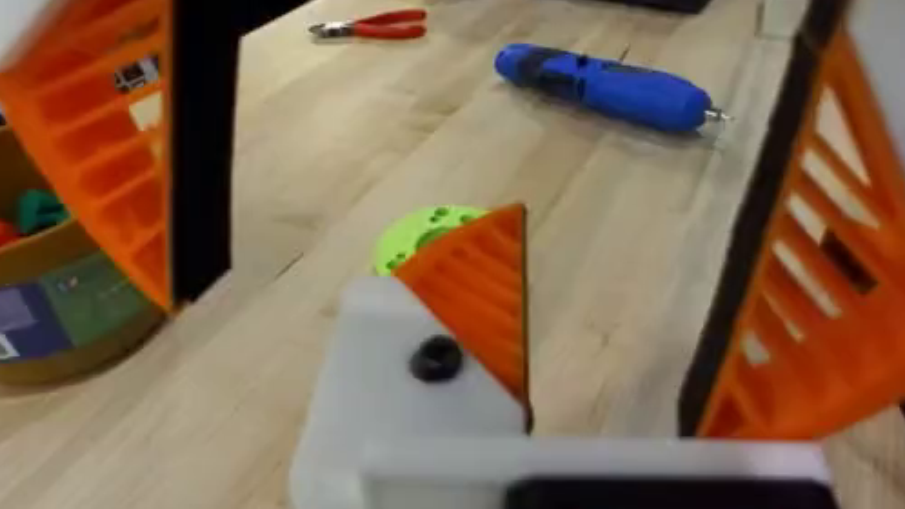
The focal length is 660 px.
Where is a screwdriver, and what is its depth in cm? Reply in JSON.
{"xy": [640, 95], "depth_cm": 54.2}
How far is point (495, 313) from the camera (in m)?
0.145
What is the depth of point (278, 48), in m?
0.730
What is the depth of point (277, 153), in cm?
55.1
